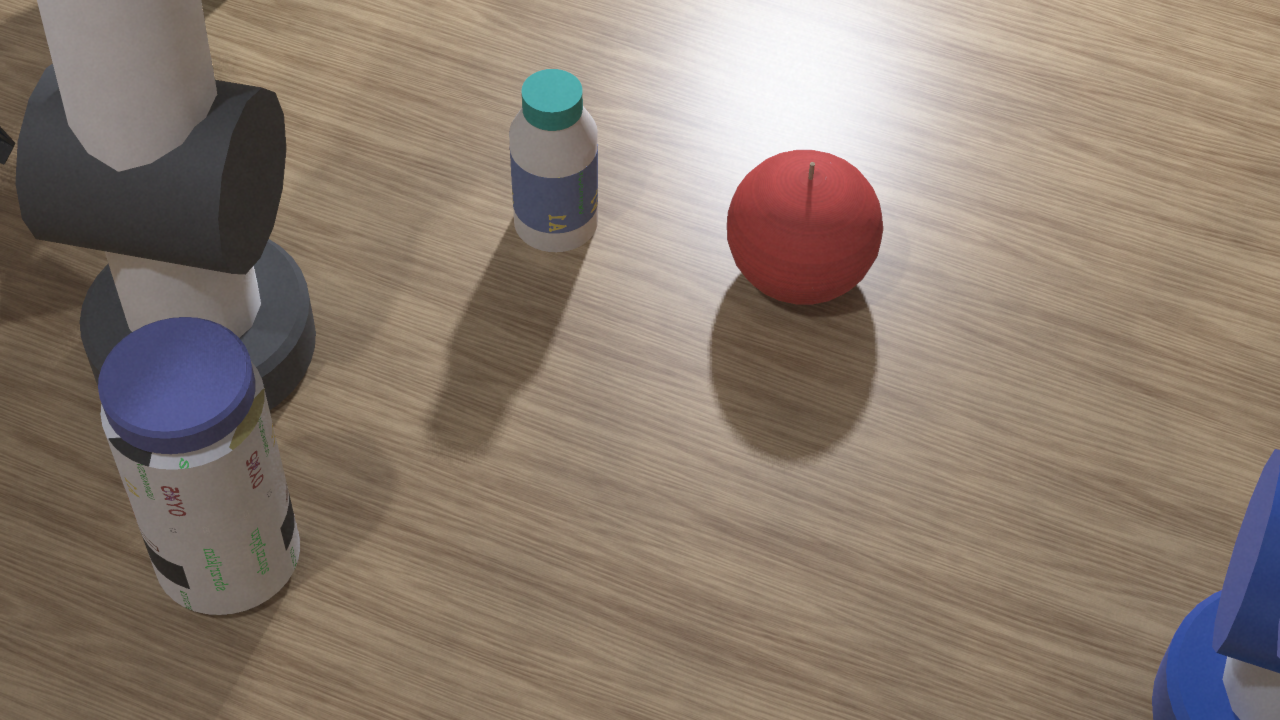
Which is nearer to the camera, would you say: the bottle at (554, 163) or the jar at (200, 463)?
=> The jar
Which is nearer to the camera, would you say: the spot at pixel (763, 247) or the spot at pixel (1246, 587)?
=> The spot at pixel (1246, 587)
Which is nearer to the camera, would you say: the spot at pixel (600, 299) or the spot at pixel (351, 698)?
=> The spot at pixel (351, 698)
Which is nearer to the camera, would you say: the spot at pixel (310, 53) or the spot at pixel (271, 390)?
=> The spot at pixel (271, 390)
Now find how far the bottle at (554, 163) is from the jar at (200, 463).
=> 10.4 in
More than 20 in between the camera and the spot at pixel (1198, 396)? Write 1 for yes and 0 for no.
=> 1
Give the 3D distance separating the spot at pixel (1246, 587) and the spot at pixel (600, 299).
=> 15.0 in
